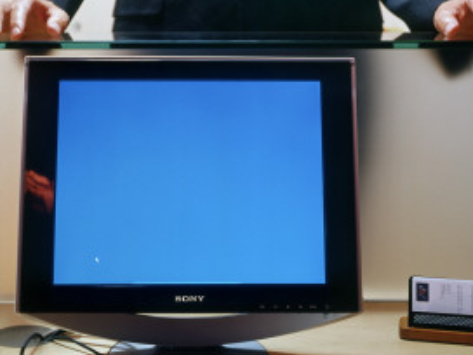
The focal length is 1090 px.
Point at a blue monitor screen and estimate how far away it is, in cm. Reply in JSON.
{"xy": [190, 183], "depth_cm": 135.3}
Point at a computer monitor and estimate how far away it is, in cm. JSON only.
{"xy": [190, 200], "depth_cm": 135.1}
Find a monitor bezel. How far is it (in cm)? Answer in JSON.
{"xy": [216, 296], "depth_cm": 133.9}
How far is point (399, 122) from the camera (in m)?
1.536
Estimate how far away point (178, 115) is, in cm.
135.4
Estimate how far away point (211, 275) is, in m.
1.344
